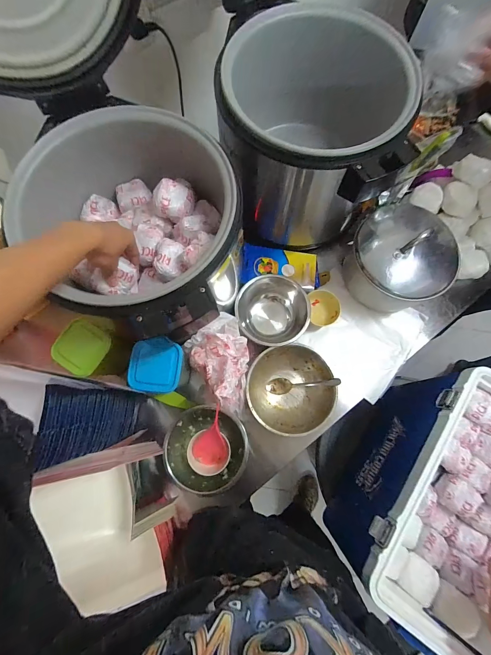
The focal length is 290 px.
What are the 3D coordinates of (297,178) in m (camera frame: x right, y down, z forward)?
(0.110, -0.313, 0.609)

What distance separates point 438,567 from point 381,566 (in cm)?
17.6

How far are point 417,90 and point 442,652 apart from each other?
933 millimetres

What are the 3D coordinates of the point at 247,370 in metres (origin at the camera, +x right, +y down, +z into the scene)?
(0.005, 0.094, 0.634)

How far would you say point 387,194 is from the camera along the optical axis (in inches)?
24.72

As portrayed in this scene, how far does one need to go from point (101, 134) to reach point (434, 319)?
840mm

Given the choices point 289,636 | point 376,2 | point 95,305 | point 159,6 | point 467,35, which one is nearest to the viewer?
point 289,636

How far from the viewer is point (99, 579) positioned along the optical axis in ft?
1.699

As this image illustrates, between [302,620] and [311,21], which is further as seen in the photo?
[311,21]

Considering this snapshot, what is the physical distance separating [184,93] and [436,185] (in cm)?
72.5

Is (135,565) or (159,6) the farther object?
(159,6)

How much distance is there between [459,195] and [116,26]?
75.8 cm

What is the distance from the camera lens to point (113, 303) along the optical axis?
0.412 meters

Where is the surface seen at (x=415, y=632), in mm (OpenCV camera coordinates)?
(281, 505, 478)

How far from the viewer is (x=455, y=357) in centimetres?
139.9

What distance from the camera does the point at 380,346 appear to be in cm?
71.8

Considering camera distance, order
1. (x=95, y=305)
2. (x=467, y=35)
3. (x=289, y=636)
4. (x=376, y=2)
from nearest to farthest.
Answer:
(x=289, y=636) < (x=95, y=305) < (x=467, y=35) < (x=376, y=2)

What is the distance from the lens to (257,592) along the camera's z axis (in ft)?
0.880

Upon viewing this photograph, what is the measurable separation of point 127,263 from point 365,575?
2.309 ft

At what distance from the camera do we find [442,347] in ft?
4.727

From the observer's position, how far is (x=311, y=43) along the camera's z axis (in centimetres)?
57.8

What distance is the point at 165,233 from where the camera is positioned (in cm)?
57.8

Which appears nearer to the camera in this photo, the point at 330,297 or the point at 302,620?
the point at 302,620
